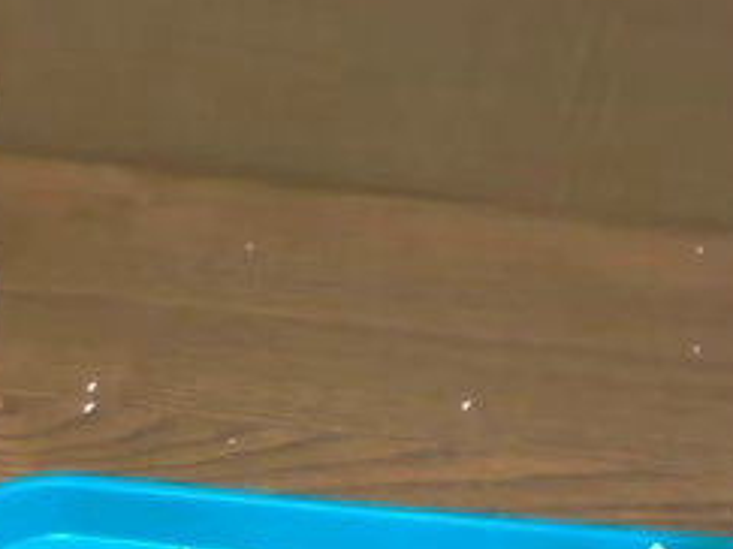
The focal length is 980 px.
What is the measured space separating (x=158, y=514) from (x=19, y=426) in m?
0.083

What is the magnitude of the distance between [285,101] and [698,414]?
0.939ft

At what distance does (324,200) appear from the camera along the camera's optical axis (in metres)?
0.608

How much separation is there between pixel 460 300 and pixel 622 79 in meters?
0.181

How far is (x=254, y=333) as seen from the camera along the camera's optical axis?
0.462m

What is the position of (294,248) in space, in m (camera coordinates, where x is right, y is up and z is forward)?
(-0.041, 0.014, 0.544)

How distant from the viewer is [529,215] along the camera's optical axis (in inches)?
25.13

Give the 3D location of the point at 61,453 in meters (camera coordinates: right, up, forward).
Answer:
(-0.116, -0.069, 0.361)

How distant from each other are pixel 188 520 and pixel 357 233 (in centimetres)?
27.7

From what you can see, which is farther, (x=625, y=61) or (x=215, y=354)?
(x=625, y=61)

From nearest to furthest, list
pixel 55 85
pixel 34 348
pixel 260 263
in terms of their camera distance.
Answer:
pixel 34 348 → pixel 260 263 → pixel 55 85

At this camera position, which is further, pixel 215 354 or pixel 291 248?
pixel 291 248

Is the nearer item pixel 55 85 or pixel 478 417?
pixel 478 417

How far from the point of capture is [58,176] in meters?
0.578

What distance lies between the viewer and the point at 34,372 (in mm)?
401

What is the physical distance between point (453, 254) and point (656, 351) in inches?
4.64

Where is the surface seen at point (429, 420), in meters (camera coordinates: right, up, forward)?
(0.025, -0.062, 0.427)

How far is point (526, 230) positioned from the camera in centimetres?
61.9

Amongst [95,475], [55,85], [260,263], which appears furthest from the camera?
[55,85]

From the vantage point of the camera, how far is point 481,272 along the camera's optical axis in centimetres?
56.0

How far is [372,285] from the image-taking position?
1.721 feet

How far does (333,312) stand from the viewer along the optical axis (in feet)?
1.615

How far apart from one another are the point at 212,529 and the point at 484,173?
0.361 meters
